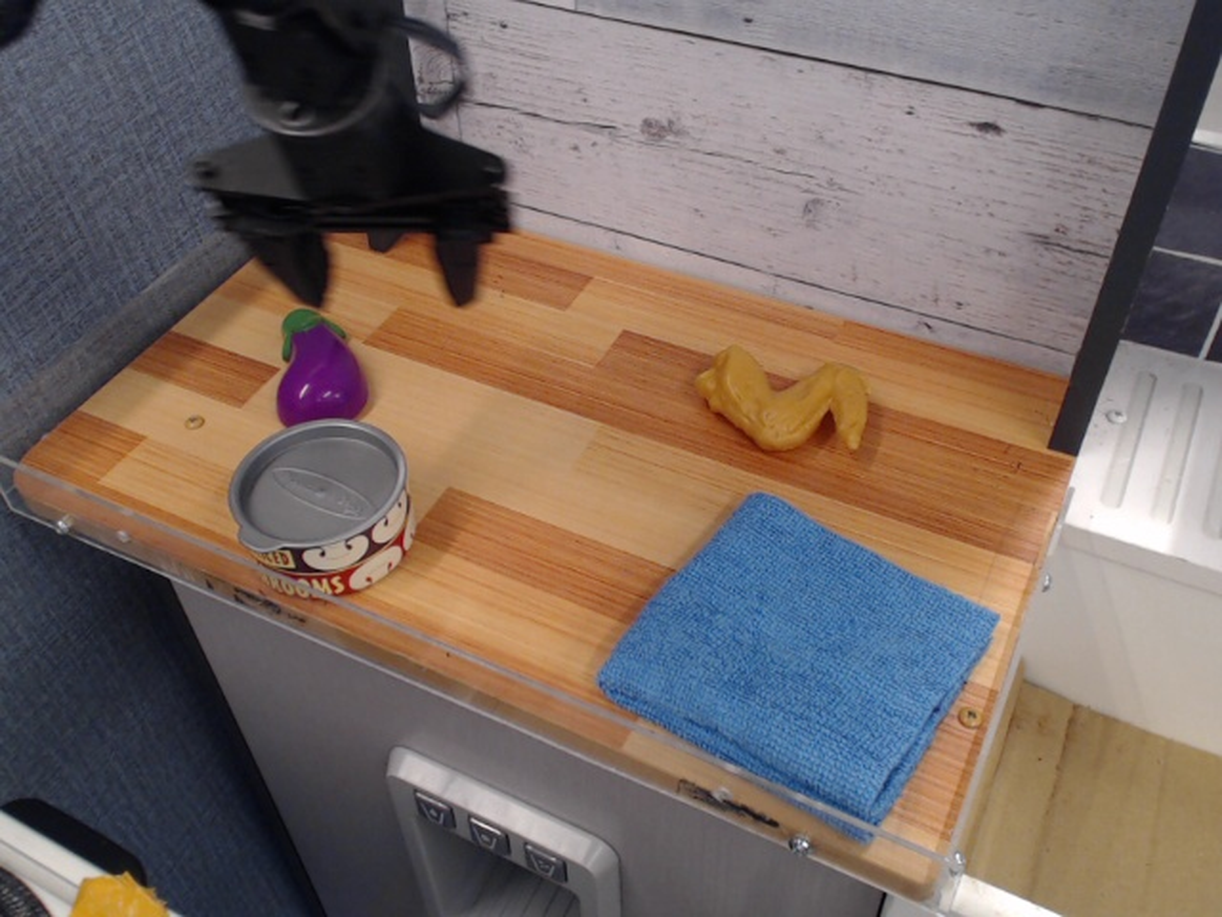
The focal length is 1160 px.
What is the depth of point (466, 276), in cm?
40.4
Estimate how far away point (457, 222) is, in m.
0.380
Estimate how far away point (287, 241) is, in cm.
38.9
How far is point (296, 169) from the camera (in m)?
0.352
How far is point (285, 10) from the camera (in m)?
0.295
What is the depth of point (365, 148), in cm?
34.2
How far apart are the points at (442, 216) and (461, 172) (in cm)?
2.1
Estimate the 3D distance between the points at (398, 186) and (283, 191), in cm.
3.7
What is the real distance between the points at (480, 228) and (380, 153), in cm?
4.9
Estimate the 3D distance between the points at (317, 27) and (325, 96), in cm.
2.4
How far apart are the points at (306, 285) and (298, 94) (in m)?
0.103
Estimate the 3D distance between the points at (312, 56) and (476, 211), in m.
0.091
